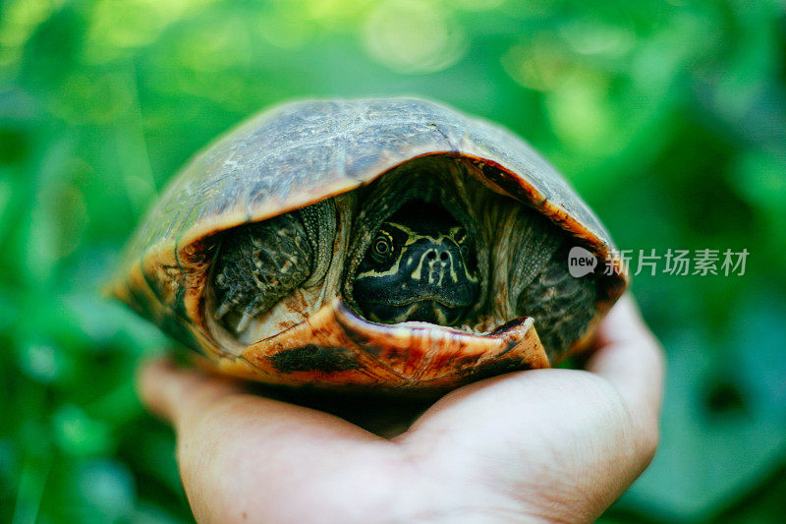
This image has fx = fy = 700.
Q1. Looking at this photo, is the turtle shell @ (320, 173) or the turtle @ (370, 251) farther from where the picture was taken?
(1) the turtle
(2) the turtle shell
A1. (1)

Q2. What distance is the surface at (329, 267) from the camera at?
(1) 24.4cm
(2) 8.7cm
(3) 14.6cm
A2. (3)

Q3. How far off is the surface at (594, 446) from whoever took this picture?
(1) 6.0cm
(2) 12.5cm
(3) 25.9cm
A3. (2)

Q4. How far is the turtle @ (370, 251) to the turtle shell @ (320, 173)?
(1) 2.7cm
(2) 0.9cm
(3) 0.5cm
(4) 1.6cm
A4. (1)

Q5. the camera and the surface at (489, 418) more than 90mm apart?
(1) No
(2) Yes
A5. (2)

